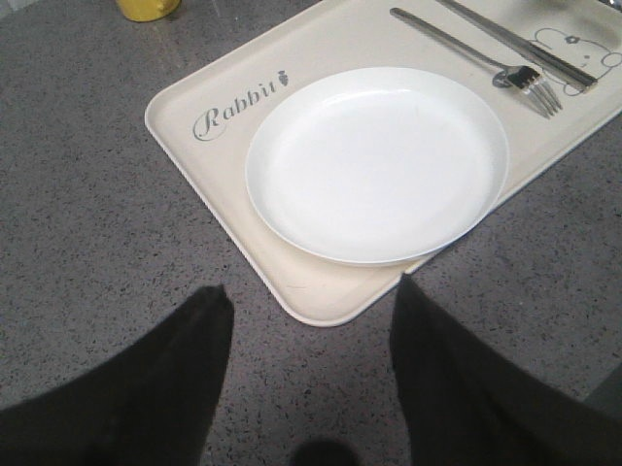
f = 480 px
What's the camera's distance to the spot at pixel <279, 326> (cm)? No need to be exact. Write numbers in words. thirty-one centimetres
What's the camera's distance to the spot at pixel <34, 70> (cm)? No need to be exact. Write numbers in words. forty-nine centimetres
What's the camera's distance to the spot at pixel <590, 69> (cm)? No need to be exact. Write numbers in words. thirty-nine centimetres
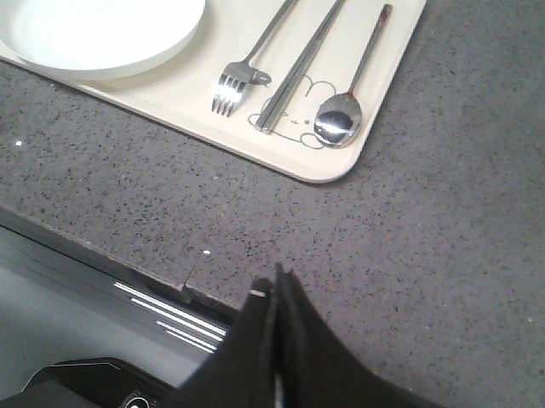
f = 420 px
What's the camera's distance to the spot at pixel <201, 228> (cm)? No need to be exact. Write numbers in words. thirty centimetres
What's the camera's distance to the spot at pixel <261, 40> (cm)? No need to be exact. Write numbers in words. thirty-nine centimetres
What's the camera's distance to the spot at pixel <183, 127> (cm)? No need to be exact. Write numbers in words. thirty-four centimetres
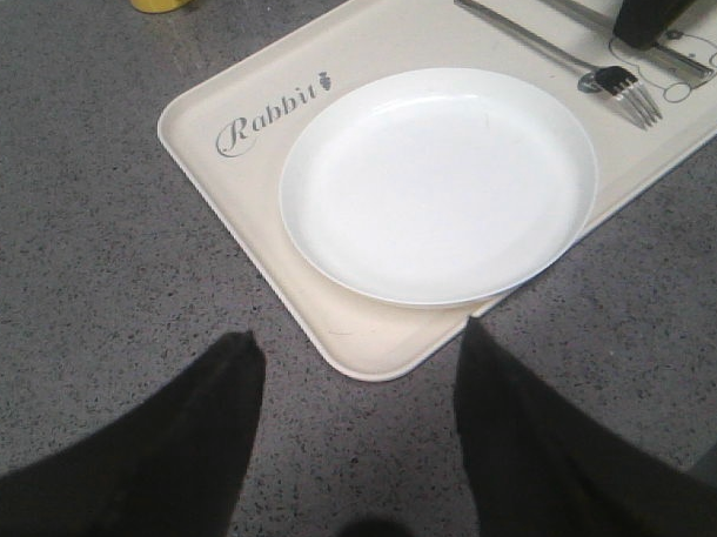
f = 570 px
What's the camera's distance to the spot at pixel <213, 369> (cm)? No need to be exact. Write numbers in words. ten centimetres
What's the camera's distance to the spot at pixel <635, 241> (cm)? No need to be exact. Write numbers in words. thirty-three centimetres
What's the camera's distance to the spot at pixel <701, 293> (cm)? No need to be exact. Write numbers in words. thirty-one centimetres
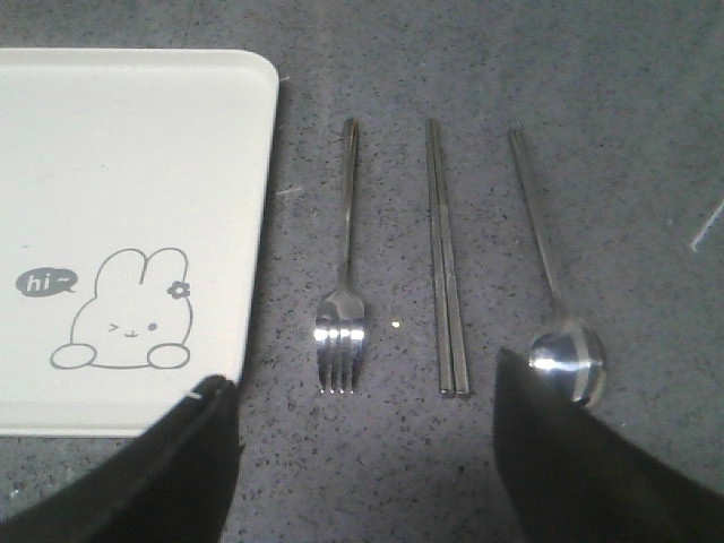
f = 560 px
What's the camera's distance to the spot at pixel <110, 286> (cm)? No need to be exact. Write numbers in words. thirty centimetres
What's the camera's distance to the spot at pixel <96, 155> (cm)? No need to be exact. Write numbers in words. thirty-five centimetres
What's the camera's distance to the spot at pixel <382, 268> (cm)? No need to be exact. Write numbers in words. thirty centimetres
